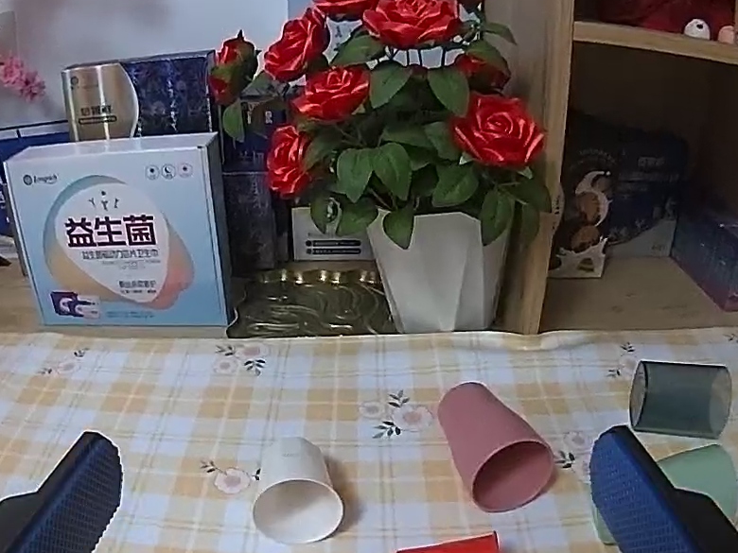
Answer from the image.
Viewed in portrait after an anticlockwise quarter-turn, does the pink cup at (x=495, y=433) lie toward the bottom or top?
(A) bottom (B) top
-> (B)
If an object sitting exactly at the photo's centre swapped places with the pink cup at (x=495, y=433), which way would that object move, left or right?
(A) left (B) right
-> (B)
